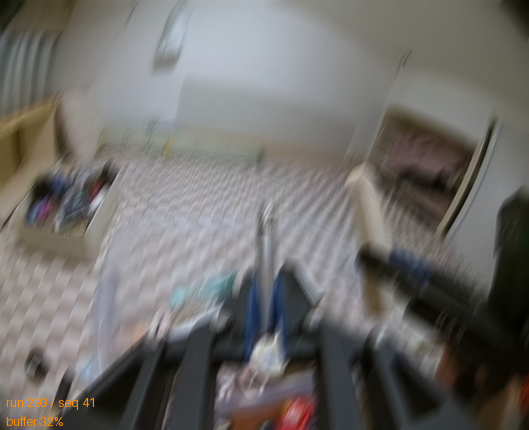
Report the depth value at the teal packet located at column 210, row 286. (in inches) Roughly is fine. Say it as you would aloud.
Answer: Fourteen inches
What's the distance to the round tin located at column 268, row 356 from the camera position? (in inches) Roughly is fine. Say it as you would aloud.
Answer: Nine inches
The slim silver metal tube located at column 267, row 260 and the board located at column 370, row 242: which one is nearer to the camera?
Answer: The slim silver metal tube
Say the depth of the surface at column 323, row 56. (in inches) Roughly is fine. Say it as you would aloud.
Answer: Thirty-nine inches
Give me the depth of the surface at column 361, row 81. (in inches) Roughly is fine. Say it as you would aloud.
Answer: Forty-five inches
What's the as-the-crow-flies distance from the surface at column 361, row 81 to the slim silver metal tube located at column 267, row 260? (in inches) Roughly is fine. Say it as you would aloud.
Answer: Sixty inches
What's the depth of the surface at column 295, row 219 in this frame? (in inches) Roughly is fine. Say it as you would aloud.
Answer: Thirty-one inches
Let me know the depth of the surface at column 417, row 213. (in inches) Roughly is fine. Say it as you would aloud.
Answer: Forty-six inches
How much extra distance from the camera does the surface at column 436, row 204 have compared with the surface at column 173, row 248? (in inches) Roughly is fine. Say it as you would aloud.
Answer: Thirty inches
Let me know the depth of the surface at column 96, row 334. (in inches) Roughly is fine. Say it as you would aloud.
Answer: Five inches
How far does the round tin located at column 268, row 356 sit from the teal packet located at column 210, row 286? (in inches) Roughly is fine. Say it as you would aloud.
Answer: Seven inches
